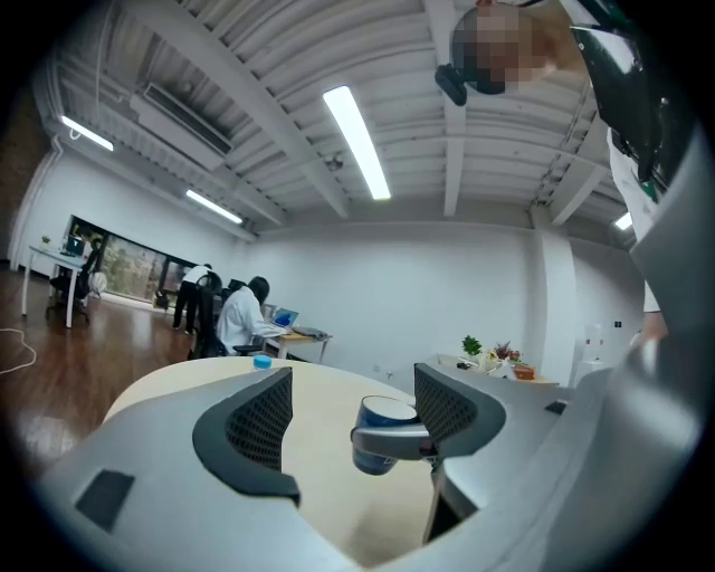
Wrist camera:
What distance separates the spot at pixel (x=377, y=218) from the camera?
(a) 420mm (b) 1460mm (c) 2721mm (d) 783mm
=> c
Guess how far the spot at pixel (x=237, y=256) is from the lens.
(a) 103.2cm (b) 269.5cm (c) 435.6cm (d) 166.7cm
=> c
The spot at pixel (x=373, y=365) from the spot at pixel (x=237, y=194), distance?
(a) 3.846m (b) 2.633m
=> a
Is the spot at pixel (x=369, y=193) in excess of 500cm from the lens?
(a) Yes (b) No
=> b
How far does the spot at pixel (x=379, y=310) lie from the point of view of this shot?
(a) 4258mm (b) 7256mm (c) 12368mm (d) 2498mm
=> d
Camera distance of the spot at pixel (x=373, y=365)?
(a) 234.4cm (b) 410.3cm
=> a
